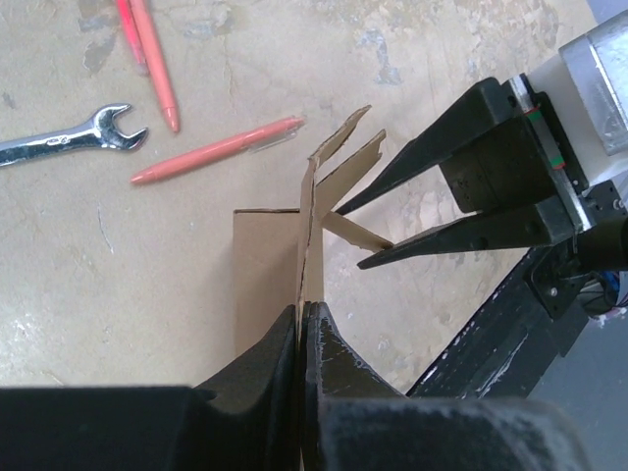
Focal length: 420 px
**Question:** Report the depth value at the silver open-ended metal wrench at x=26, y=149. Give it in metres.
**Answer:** Approximately 0.275m

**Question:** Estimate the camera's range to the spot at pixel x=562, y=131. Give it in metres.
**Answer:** Approximately 0.182m

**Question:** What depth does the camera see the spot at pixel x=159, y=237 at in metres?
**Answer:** Approximately 0.309m

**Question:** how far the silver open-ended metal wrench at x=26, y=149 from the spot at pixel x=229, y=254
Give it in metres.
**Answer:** Approximately 0.148m

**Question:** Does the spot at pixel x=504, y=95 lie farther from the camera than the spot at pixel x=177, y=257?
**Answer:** No

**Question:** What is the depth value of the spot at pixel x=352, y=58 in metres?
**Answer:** Approximately 0.386m

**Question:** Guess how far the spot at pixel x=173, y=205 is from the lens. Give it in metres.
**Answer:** Approximately 0.314m

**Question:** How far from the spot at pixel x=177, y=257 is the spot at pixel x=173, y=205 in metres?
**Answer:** Approximately 0.038m

